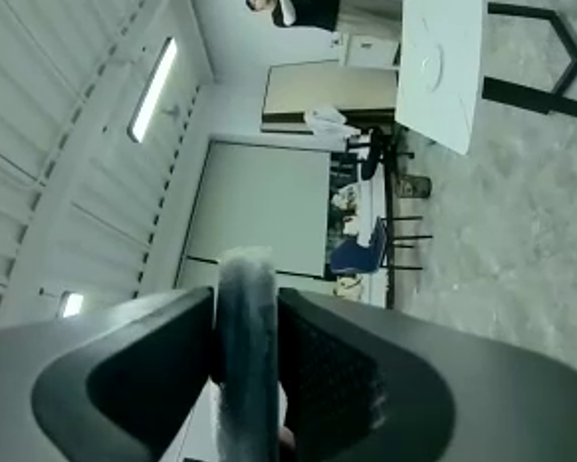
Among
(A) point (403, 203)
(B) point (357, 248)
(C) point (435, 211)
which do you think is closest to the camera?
(C) point (435, 211)

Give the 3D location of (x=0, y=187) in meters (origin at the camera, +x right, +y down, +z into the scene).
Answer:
(-1.796, -0.157, 1.407)

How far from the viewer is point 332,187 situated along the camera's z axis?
14.179 ft

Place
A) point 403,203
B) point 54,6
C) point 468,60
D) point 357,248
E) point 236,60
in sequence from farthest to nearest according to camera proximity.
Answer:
point 236,60, point 403,203, point 357,248, point 54,6, point 468,60

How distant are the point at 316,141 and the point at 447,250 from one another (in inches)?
101.72

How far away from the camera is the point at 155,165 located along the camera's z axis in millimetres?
3492

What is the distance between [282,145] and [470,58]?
3.967m

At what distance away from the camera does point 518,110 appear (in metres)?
1.465

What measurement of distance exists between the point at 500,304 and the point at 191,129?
14.086ft

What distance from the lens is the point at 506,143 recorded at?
1.624 meters

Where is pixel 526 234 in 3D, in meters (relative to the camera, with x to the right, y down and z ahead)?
(1.284, 0.089, 1.476)

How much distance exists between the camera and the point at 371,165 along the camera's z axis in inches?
136.76

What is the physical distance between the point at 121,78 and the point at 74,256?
5.350 feet

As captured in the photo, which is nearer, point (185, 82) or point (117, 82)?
point (117, 82)

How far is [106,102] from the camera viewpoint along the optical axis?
2.000 m

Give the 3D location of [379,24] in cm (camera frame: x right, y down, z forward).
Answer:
(94.0, -190.1, 239.1)

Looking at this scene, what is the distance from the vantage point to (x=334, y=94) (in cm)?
384.1

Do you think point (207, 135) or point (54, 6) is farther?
point (207, 135)

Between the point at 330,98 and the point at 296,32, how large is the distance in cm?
104.9

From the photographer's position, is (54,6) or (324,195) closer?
(54,6)

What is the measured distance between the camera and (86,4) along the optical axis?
161.1cm

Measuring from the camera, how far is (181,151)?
4179 millimetres

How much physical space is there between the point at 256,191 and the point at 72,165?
2.745 meters
